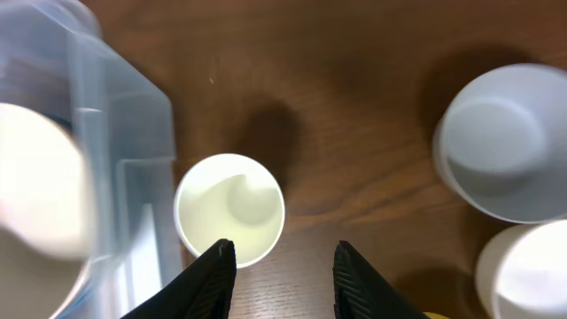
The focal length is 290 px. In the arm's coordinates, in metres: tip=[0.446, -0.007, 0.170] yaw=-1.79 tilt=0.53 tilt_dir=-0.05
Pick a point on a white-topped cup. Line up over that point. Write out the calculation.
White-topped cup: at (219, 193)
Where the gripper would land: (301, 213)
Offset right in the picture ≈ -0.067 m
Offset up in the picture ≈ 0.019 m
Picture right, in the arm's axes = (cos(yaw), sin(yaw)) = (cos(-1.79), sin(-1.79)) = (-0.217, -0.976)
Picture up, in the arm's axes = (-sin(yaw), cos(yaw)) = (0.976, -0.217)
Move = offset right × picture right + offset up × picture up = -0.067 × (-0.217, -0.976) + 0.019 × (0.976, -0.217) = (0.033, 0.061) m
Goal = tip + move = (0.446, -0.007) + (0.033, 0.061) = (0.479, 0.054) m
Length of the move = √(0.033² + 0.061²) = 0.069 m
Already lined up (within 0.02 m)? 0.069 ≥ 0.02, so no
